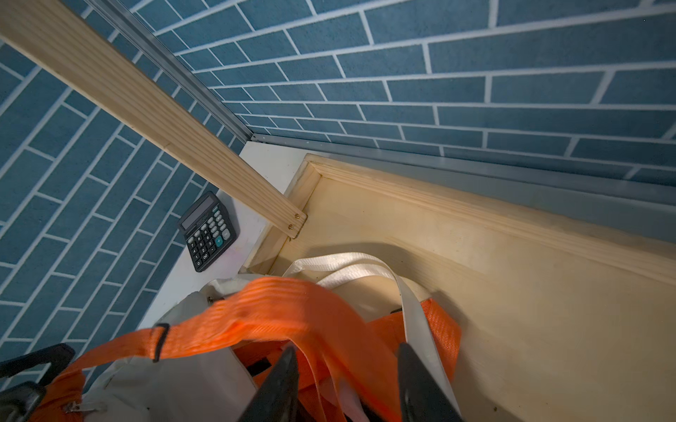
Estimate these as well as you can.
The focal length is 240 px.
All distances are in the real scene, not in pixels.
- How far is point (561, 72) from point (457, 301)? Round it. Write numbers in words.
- twenty-four centimetres
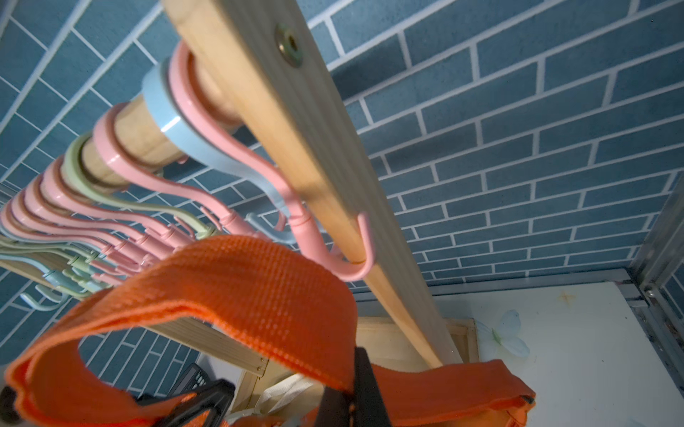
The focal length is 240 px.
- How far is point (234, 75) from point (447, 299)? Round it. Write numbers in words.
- fifty-nine centimetres
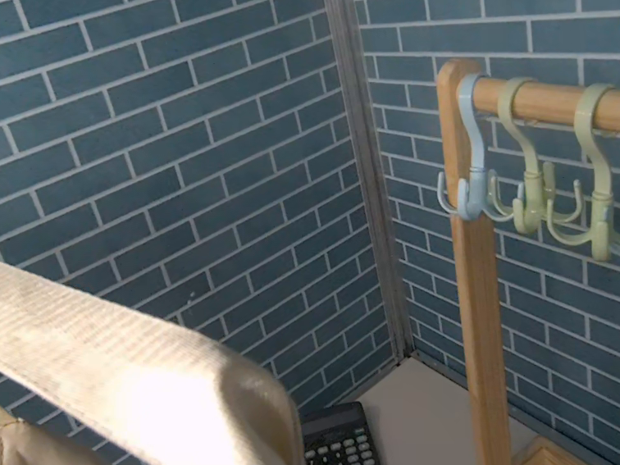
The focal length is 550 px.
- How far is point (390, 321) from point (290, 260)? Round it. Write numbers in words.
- twenty-eight centimetres
